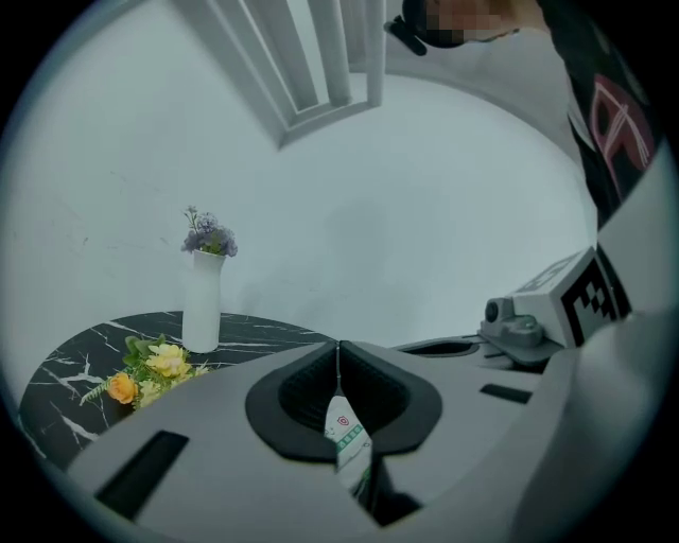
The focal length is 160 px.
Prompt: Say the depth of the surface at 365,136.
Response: 69.1 centimeters.

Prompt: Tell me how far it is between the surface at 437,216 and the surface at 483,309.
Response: Somewhere around 44.1 centimeters.

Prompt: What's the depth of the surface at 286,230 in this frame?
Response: Estimated at 71.0 centimeters.

